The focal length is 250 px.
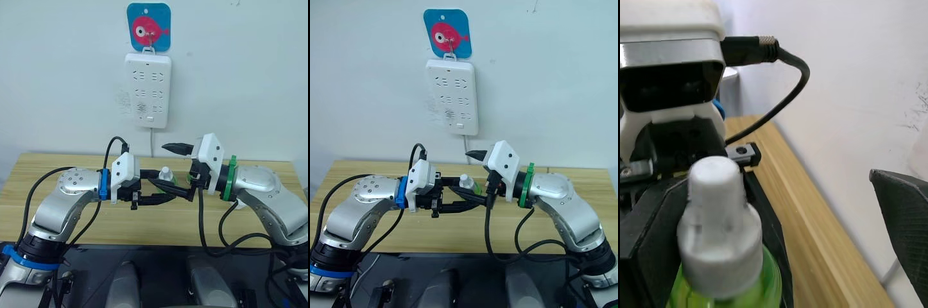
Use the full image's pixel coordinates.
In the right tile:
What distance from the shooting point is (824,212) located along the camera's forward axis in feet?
1.347

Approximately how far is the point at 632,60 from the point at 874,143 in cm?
28.1

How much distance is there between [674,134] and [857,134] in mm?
264

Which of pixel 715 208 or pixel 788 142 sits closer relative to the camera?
pixel 715 208

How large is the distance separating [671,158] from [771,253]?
2.61 inches

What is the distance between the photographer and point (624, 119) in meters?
0.129

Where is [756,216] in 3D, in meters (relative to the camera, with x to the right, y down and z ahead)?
(-0.006, 0.021, 0.083)

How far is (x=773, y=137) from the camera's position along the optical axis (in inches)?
22.19

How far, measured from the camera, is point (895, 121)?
0.890ft

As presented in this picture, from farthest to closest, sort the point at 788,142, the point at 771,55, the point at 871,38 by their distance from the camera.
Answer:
1. the point at 788,142
2. the point at 871,38
3. the point at 771,55

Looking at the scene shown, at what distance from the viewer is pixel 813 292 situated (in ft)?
1.016

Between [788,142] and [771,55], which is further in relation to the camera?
[788,142]

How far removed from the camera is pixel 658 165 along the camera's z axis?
11.6cm

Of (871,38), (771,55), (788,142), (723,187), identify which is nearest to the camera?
(723,187)

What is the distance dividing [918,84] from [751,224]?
0.760 ft

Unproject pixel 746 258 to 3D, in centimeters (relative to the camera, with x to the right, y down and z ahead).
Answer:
(-0.8, 3.1, 7.4)

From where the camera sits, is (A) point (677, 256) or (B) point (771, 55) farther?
(B) point (771, 55)

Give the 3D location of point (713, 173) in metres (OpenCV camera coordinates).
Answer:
(-0.017, 0.006, 0.069)

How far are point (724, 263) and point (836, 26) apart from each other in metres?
0.348

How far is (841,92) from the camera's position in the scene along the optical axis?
350mm

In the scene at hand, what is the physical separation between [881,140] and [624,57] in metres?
0.276

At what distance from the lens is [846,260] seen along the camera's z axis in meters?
0.348

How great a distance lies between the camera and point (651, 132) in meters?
0.124
